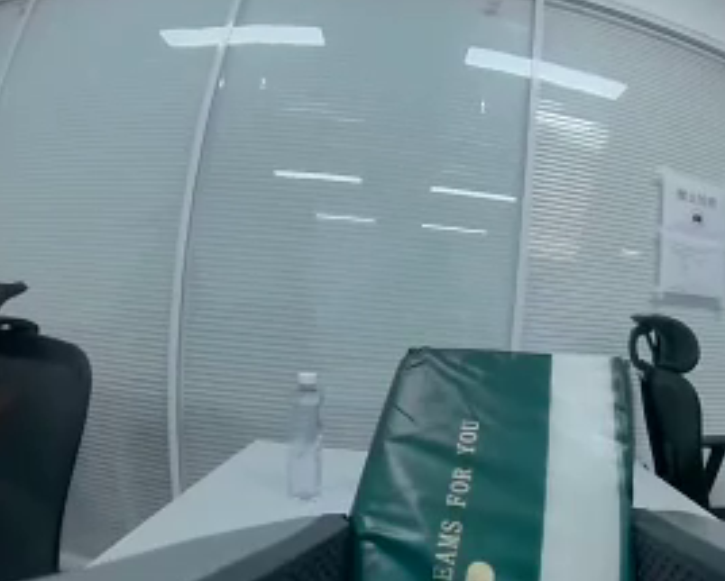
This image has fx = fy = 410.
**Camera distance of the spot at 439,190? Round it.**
~1.3 meters

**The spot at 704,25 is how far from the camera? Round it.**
~1.2 meters

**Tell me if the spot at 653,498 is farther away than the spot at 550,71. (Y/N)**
N

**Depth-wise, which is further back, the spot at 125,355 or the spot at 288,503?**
the spot at 125,355

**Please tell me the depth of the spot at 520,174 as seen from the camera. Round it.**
~1.2 meters

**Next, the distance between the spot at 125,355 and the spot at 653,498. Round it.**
~1.6 meters

